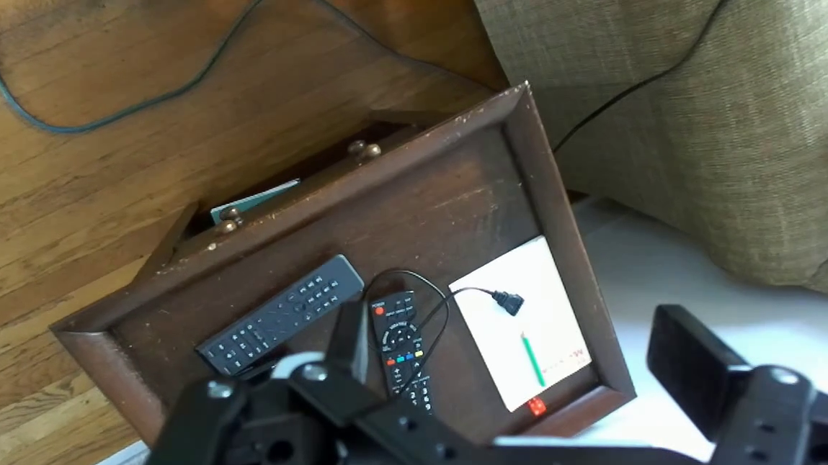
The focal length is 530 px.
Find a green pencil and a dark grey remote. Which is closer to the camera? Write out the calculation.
Green pencil: pixel (526, 340), depth ≈ 63.3 cm
Dark grey remote: pixel (331, 285), depth ≈ 53.2 cm
Compare the depths: 53.2 < 63.3
Answer: dark grey remote
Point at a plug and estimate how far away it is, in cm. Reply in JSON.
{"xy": [506, 299], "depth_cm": 59.8}
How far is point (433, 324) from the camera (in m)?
0.599
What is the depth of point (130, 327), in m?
0.518
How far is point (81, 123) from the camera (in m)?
1.048
